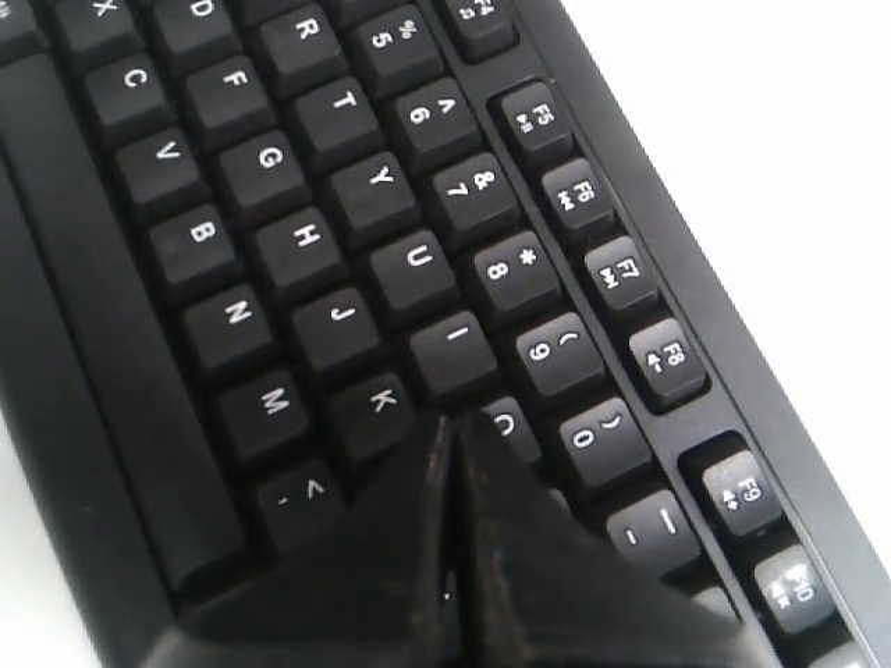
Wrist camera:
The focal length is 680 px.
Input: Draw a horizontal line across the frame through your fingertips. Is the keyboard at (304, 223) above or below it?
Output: Above.
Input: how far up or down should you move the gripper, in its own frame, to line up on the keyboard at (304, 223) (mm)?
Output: up by 40
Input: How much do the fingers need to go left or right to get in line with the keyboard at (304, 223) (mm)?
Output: left by 30
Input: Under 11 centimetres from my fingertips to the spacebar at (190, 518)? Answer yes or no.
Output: Yes.
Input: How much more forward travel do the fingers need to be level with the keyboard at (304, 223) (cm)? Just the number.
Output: 3.7
